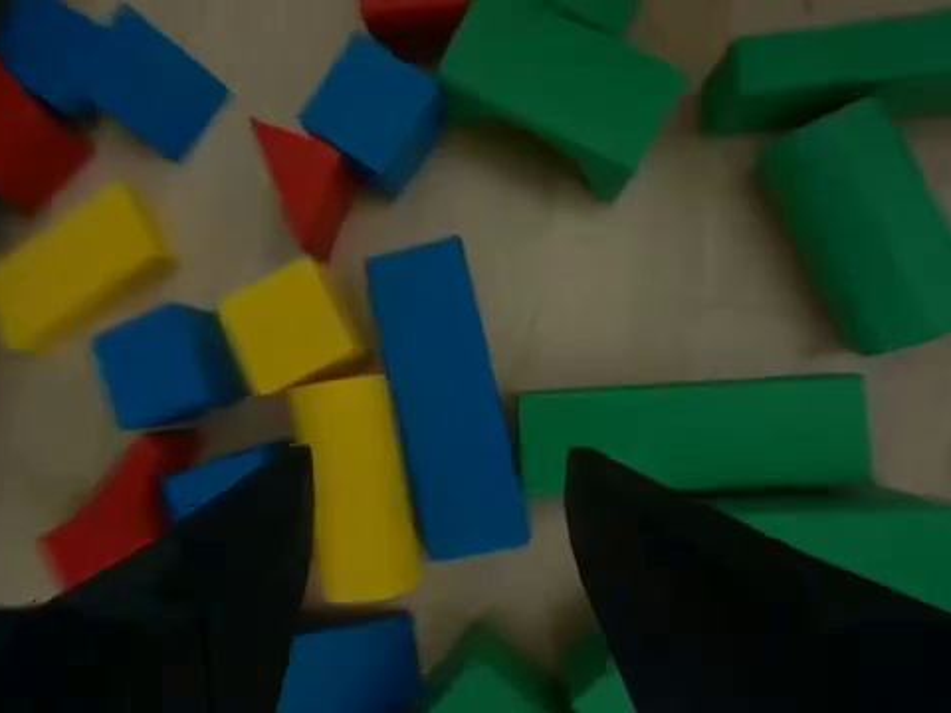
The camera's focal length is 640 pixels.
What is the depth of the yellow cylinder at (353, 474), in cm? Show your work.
Real size: about 6.0 cm
Endpoints: (336, 378), (376, 601)
Size in the image = sqrt((376 - 336)^2 + (601 - 378)^2) = 227 px
Depth = focal length * real size / size in the image = 640 * 6.0 / 227 = 16.9 cm
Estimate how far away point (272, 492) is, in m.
0.085
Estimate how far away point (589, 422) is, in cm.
17.7
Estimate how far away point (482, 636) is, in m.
0.183
